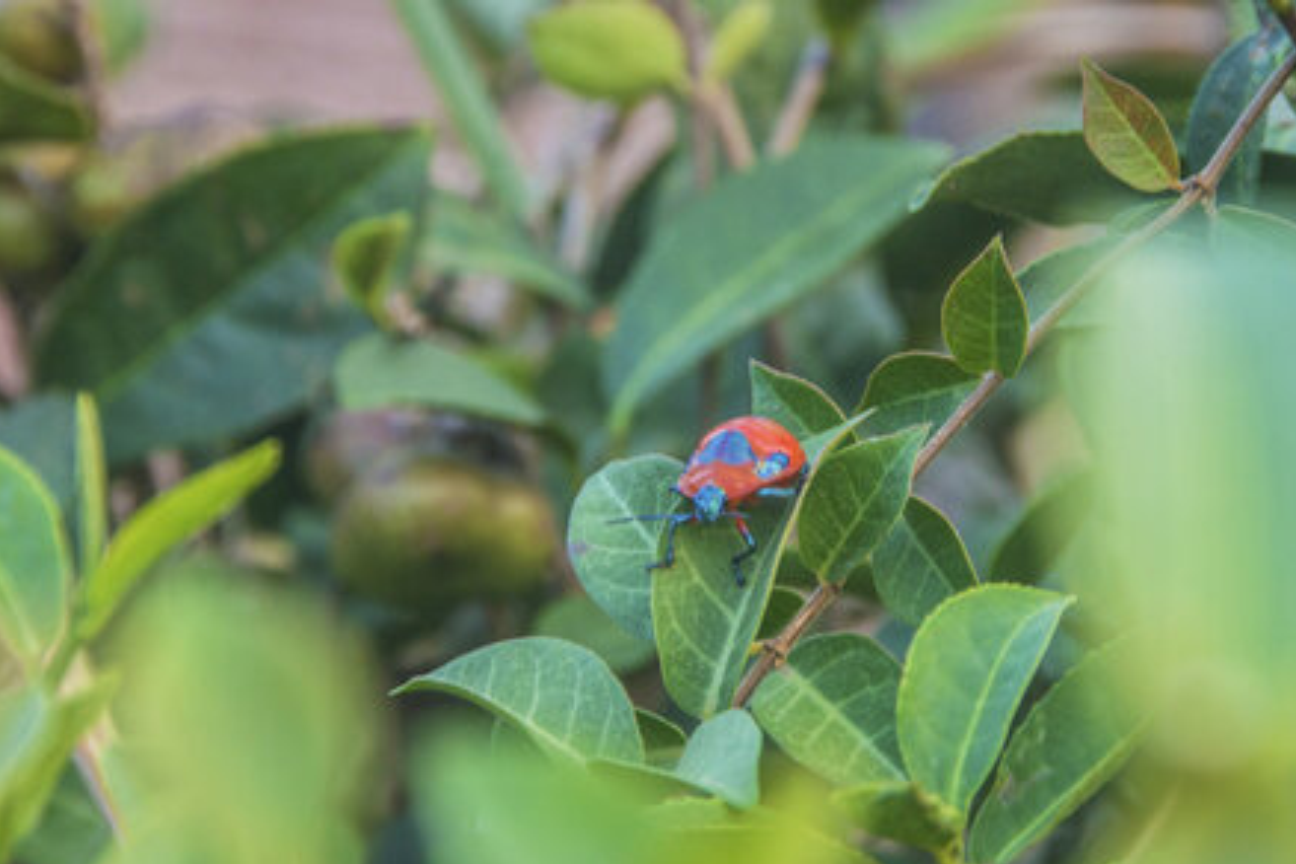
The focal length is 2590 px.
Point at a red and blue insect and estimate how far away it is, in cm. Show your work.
Pixel: (732, 480)
Opposite edges: (649, 566), (785, 430)
Apparent size = sqrt((785 - 649)^2 + (566 - 430)^2) = 192 px
Actual size: about 1.9 cm
Depth = focal length * actual size / apparent size = 2590 * 1.9 / 192 = 25.6 cm
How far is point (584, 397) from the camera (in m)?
0.374
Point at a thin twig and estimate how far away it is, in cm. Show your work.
Pixel: (800, 99)
Opposite edges: (776, 155), (824, 42)
Apparent size = sqrt((824 - 776)^2 + (155 - 42)^2) = 123 px
Actual size: about 1.9 cm
Depth = focal length * actual size / apparent size = 2590 * 1.9 / 123 = 40.0 cm
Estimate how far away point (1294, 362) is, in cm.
17.3
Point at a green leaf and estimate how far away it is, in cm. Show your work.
Pixel: (226, 288)
Opposite edges: (99, 400), (421, 131)
Apparent size = sqrt((421 - 99)^2 + (400 - 131)^2) = 420 px
Actual size: about 5.9 cm
Depth = focal length * actual size / apparent size = 2590 * 5.9 / 420 = 36.4 cm
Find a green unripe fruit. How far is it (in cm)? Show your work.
Pixel: (442, 537)
Opposite edges: (332, 537), (554, 537)
Apparent size = 554 - 332 = 222 px
Actual size: about 2.9 cm
Depth = focal length * actual size / apparent size = 2590 * 2.9 / 222 = 33.8 cm
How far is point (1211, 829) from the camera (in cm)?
17.3
